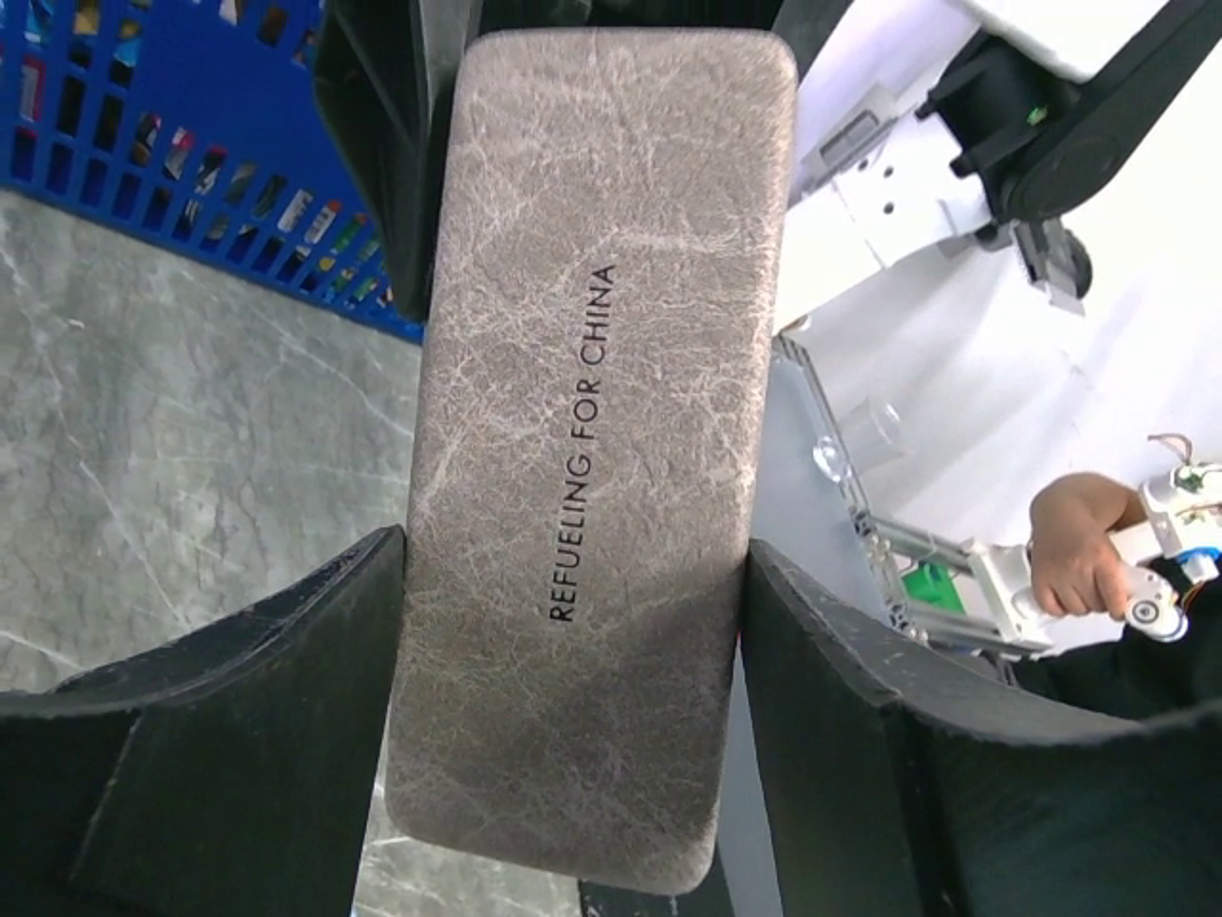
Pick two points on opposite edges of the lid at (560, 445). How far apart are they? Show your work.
Real size ~ 6.2 cm
Edges: (416, 429), (756, 468)
Size in pixels = sqrt((756 - 416)**2 + (468 - 429)**2) = 342 px
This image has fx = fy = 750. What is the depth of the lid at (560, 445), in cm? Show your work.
Depth = focal length * real size / size in pixels = 750 * 6.2 / 342 = 13.6 cm
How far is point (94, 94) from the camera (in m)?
0.350
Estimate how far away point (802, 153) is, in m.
0.773
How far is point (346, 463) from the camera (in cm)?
45.3
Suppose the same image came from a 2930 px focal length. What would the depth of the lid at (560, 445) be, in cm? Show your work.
Depth = focal length * real size / size in pixels = 2930 * 6.2 / 342 = 53.1 cm
